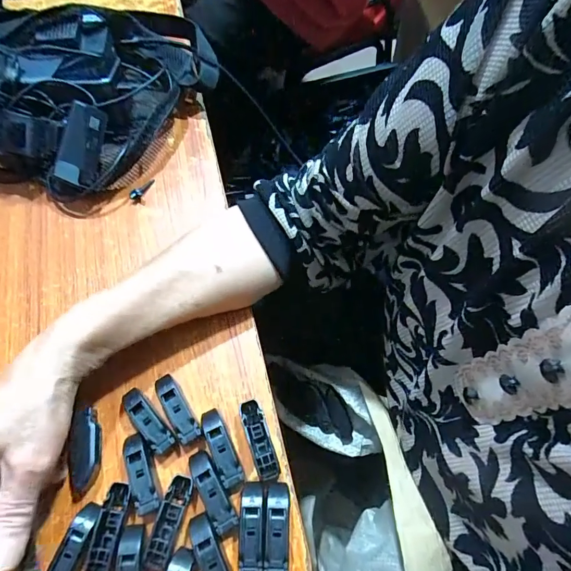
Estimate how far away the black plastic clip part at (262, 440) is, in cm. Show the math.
Endpoints: (247, 400), (271, 480)
Actual size: about 6.2 cm
Size in the image = sqrt((271 - 247)^2 + (480 - 400)^2) = 84 px
Focal length: about 400 px
Depth = focal length * actual size / size in the image = 400 * 6.2 / 84 = 29.5 cm
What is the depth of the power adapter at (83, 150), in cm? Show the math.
Endpoints: (92, 105), (71, 185)
Actual size: about 7.6 cm
Size in the image = sqrt((92 - 71)^2 + (185 - 105)^2) = 83 px
Depth = focal length * actual size / size in the image = 400 * 7.6 / 83 = 36.6 cm
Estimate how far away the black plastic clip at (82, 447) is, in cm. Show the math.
Endpoints: (84, 406), (84, 495)
Actual size: about 6.6 cm
Size in the image = 495 - 406 = 89 px
Depth = focal length * actual size / size in the image = 400 * 6.6 / 89 = 29.7 cm
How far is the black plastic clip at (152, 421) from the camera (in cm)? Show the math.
Endpoints: (125, 393), (169, 451)
Actual size: about 5.4 cm
Size in the image = sqrt((169 - 125)^2 + (451 - 393)^2) = 73 px
Depth = focal length * actual size / size in the image = 400 * 5.4 / 73 = 29.6 cm
